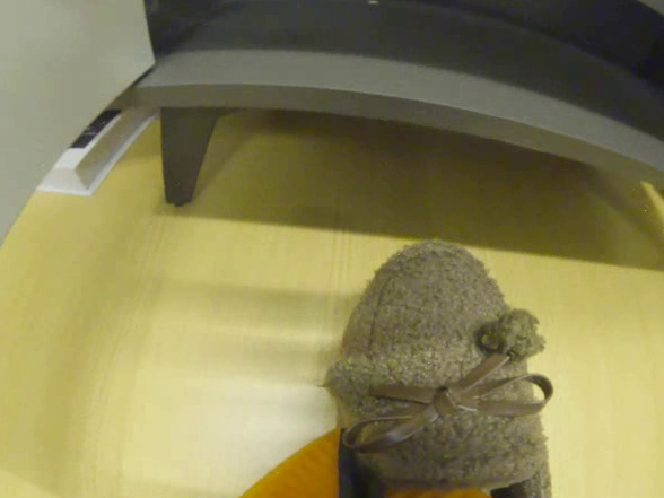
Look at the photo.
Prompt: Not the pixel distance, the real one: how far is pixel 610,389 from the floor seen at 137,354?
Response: approx 34.1 cm

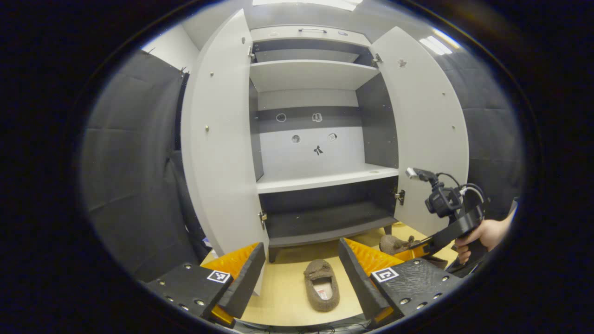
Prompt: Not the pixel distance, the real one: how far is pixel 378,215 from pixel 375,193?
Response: approx 13.7 cm

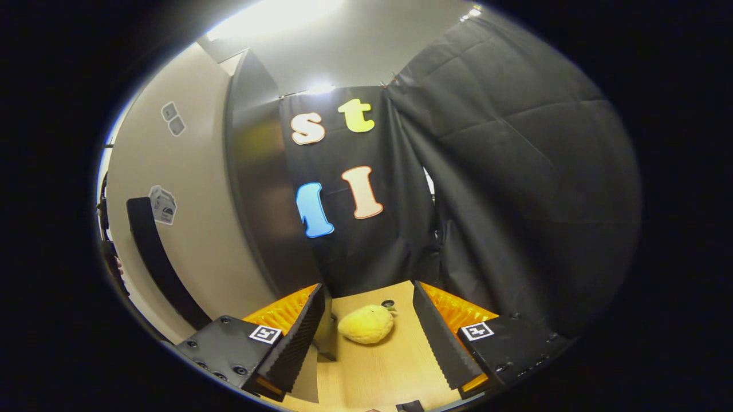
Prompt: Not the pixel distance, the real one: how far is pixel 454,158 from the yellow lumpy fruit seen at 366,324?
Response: approx 77.2 cm

